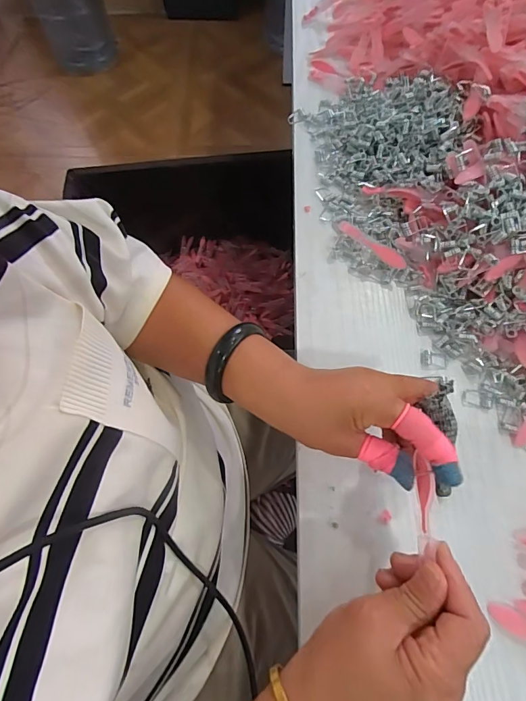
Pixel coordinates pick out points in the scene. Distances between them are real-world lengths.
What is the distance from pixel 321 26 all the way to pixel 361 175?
293 millimetres

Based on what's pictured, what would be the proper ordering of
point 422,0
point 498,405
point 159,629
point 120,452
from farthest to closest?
point 422,0 → point 498,405 → point 159,629 → point 120,452

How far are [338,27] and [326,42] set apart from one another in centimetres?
2.8

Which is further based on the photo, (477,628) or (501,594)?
(501,594)

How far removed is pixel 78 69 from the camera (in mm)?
1472

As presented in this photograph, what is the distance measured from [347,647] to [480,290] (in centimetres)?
30.2

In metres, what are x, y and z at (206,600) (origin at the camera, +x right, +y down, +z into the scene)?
(-0.048, 0.207, 0.353)

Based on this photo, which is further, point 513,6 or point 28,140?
point 28,140

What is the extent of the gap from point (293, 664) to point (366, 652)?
5.0cm

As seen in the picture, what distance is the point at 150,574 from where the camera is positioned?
29.9cm

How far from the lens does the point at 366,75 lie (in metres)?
0.480

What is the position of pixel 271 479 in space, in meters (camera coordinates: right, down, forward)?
(0.010, 0.164, 0.535)

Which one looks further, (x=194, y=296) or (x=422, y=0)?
(x=422, y=0)

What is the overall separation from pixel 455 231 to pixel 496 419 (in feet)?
0.564

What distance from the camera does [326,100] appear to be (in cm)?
48.0

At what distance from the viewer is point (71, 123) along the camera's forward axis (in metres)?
1.448

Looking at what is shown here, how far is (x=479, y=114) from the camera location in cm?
39.8

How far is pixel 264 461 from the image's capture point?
0.514 m

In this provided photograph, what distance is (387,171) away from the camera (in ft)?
1.374

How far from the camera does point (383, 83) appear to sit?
0.470 m

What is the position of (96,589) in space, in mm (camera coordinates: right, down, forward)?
(-96, 136, 240)

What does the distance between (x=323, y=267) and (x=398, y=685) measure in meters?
0.318

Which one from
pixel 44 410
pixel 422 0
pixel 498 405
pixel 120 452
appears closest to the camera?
pixel 44 410
